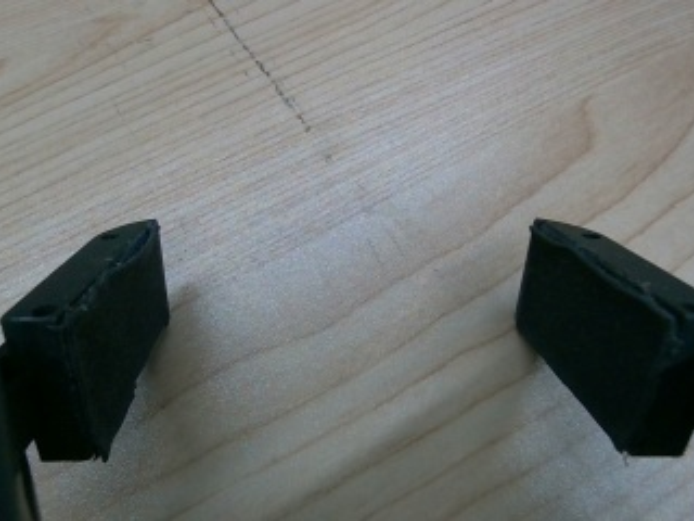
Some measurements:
the point at x=530, y=430 range from camera	9.6 cm
depth of the point at x=417, y=174	12.0 cm
the point at x=489, y=209 or the point at x=142, y=322 in front	The point at x=142, y=322
